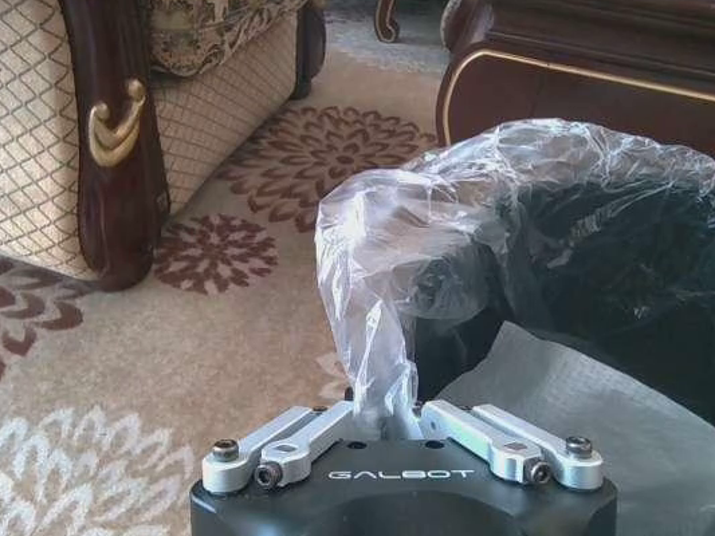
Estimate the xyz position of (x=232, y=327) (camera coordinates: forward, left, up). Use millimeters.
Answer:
(802, 189, -91)

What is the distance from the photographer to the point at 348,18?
2077mm

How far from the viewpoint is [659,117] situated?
0.63 m

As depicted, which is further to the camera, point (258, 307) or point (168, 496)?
point (258, 307)

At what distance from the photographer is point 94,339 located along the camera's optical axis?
75.5 cm

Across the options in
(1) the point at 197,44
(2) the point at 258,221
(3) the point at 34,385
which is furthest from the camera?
(2) the point at 258,221

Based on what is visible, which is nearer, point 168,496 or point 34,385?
point 168,496

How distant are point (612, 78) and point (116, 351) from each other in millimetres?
735

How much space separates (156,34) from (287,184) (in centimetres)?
43.6

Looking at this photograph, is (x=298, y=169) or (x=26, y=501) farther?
(x=298, y=169)

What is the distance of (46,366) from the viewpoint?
71.2 cm

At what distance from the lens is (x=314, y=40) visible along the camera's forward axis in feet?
4.43

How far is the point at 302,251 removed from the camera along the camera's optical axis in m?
0.96

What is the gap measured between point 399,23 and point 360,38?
279mm

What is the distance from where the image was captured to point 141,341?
2.501ft

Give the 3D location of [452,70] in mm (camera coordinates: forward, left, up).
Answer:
(671, -121, 251)

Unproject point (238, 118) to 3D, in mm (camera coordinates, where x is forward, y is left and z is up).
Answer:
(1074, 242, 303)

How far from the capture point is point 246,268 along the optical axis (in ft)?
2.97

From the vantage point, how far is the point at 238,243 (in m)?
0.95

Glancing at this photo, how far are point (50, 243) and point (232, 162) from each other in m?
0.52

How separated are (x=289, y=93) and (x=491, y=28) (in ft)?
2.64

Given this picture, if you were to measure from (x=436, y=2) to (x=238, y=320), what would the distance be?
82.63 inches

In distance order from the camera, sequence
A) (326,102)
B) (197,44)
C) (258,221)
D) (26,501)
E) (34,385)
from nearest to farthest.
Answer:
(26,501) < (34,385) < (197,44) < (258,221) < (326,102)
